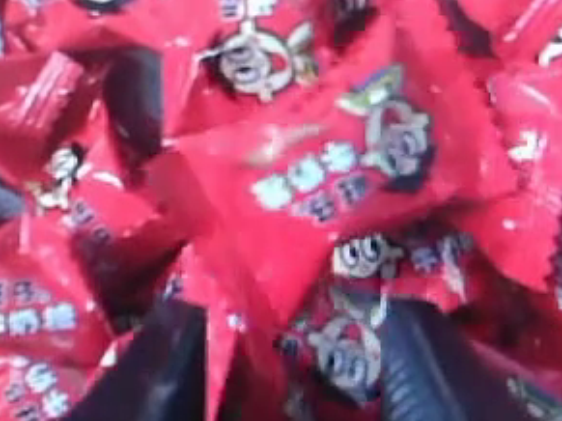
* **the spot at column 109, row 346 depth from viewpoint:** 15.2cm
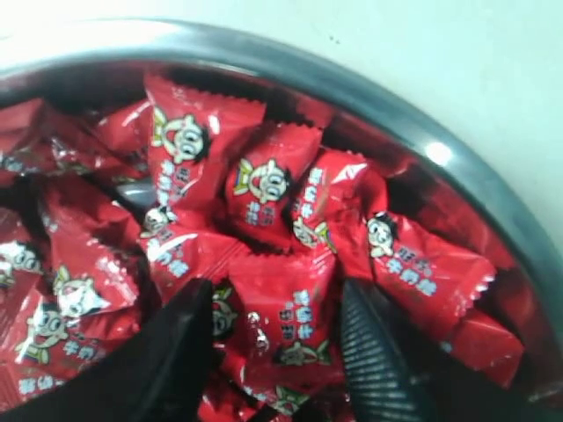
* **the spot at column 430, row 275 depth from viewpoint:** 11.7cm
